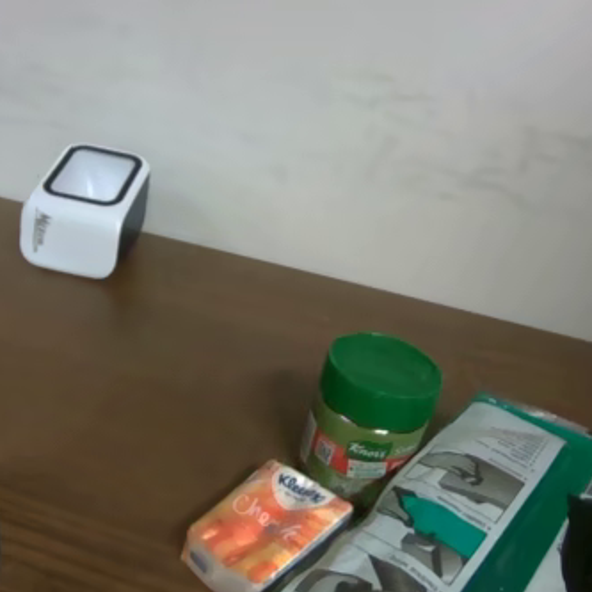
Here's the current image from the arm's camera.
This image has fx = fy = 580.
Pushing a blind up over this picture from the bottom, which disappears first: the green packet @ (440, 569) or the green-lidded jar?
(a) the green packet
(b) the green-lidded jar
a
Taking the top-left corner as the origin, which would have the minimum y pixel coordinate, the green packet @ (440, 569) or the green-lidded jar?
(a) the green-lidded jar
(b) the green packet
a
